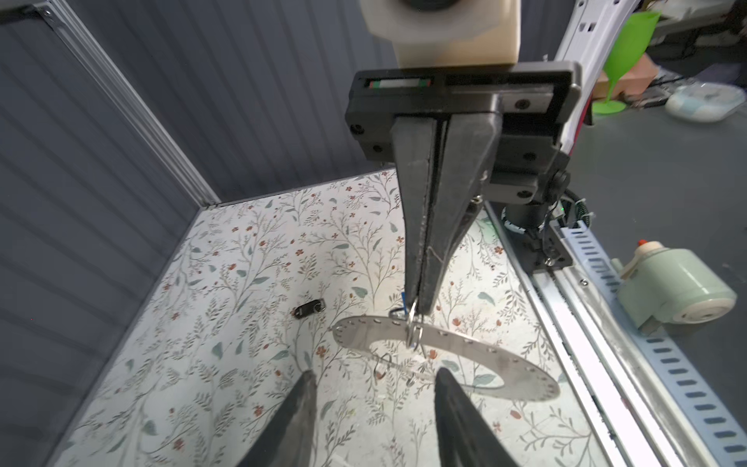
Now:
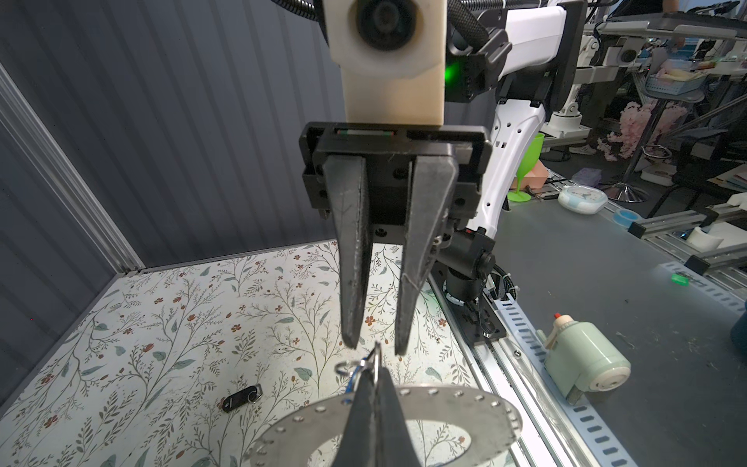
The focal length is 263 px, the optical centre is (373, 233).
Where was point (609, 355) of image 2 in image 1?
[706, 285]
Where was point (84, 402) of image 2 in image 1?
[194, 304]
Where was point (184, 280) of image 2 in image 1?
[253, 211]
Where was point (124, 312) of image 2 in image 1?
[210, 238]
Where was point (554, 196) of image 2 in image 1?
[661, 102]
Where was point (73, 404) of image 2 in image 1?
[187, 305]
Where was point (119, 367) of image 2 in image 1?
[213, 281]
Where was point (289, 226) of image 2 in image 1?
[340, 158]
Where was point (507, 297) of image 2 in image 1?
[578, 224]
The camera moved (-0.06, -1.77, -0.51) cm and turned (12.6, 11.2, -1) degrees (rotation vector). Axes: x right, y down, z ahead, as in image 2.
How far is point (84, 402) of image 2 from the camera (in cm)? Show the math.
Match in image 1: (194, 304)
Lens distortion: small, but non-square pixels can throw off triangulation
Depth by eye ≈ 39.9 cm
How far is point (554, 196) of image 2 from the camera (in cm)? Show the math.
Match in image 1: (661, 102)
Lens distortion: small, but non-square pixels can throw off triangulation
Depth by eye ≈ 76.3 cm
